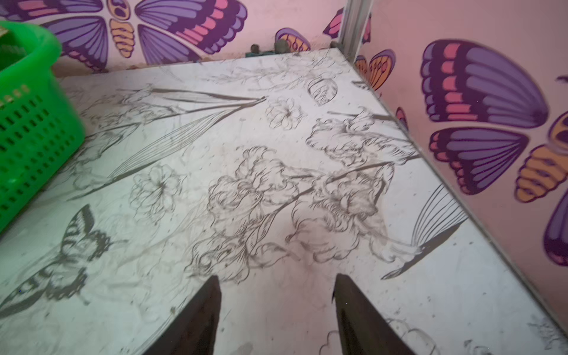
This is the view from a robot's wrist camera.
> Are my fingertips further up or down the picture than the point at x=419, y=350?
Up
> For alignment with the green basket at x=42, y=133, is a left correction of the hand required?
Yep
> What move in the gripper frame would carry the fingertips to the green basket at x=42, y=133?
Left 229 mm, up 35 mm, forward 122 mm
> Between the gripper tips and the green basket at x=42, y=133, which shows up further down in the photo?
The gripper tips
